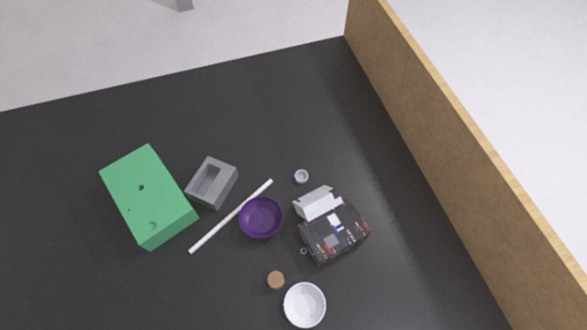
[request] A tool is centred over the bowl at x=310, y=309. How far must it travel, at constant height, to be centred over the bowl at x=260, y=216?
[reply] 203mm
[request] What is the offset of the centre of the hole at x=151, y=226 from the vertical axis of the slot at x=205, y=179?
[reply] 150mm
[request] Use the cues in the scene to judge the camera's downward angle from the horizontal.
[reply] 61 degrees
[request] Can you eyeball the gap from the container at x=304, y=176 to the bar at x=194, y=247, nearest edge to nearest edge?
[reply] 56mm
